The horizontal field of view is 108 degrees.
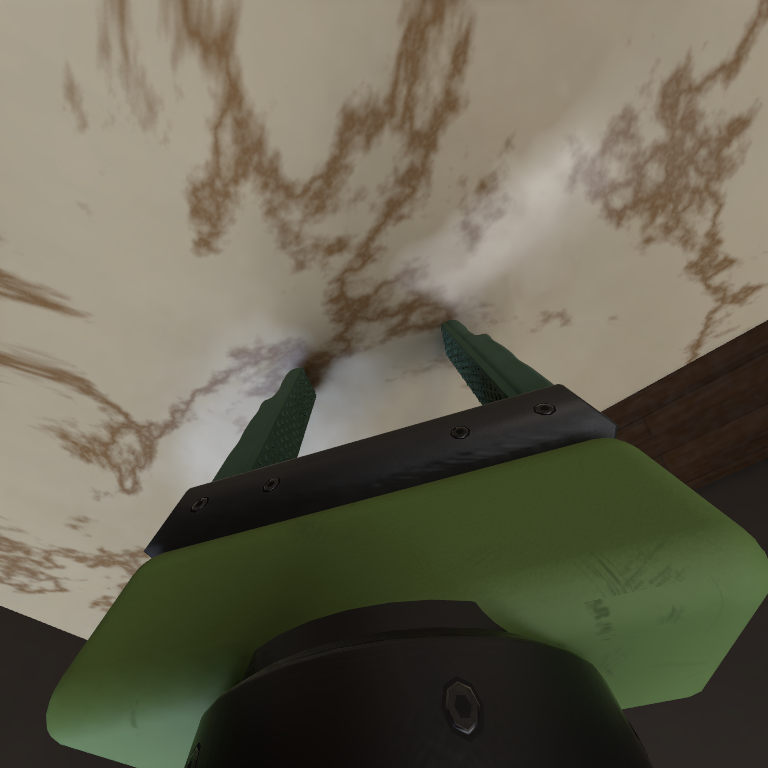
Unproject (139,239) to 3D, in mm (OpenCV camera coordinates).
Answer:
(-137, -81, 155)

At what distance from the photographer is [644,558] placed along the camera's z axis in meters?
0.037

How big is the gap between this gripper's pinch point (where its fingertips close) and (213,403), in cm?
12.2

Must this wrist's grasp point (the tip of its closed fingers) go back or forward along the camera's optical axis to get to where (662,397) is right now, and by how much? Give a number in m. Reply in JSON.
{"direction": "forward", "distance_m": 0.865}

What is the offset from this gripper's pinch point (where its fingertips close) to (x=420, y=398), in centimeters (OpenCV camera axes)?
(3.2, 2.6, 1.6)

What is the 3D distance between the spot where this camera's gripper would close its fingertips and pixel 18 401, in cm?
25.8

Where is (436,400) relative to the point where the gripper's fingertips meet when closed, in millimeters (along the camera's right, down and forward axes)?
(44, 27, 16)

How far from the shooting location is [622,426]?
3.623ft

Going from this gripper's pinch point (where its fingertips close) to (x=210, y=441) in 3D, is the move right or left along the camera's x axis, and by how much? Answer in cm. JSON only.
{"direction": "left", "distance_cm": 12.9}

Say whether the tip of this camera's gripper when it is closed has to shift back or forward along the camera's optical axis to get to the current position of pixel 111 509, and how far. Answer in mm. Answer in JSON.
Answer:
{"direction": "forward", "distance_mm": 60}

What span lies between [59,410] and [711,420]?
177.9 centimetres

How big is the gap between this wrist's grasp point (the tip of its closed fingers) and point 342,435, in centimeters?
6.7

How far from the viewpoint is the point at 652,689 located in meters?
0.047

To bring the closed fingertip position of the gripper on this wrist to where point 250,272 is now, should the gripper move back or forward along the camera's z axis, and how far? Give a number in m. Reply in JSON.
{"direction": "back", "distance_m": 0.022}

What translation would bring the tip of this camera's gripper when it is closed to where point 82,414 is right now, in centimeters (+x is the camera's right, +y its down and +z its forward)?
(-21.6, 3.7, 1.8)

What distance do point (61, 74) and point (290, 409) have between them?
0.185 meters

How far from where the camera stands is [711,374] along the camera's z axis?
101.1 centimetres

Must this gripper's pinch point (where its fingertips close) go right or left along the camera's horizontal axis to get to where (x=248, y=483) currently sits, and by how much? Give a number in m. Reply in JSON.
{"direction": "left", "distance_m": 0.031}

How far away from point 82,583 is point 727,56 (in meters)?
0.616

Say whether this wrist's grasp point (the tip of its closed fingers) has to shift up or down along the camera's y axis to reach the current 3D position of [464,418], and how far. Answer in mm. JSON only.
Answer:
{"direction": "down", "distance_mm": 24}
